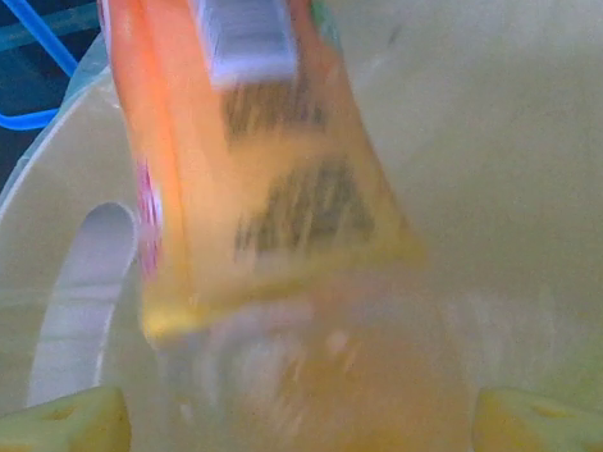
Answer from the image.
The end effector points straight at the yellow-lined white bin at (x=598, y=105) after shifting 117 mm to the right and 29 mm up.
Along the gripper's pointing direction, the yellow-lined white bin at (x=598, y=105) lies ahead of the fingertips by 126 mm.
